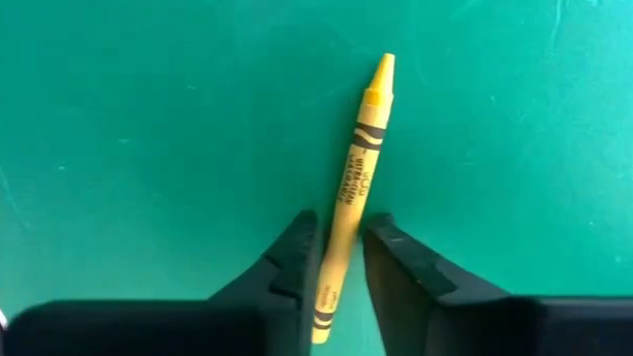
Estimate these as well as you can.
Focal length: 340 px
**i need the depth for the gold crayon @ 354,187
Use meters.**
about 0.090 m

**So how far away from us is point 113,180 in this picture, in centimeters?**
about 9.6 cm

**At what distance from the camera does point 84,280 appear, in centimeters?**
about 10.5 cm

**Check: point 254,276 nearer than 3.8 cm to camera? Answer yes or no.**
no

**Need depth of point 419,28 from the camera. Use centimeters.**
about 8.5 cm

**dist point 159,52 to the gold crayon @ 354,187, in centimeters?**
about 6.1 cm

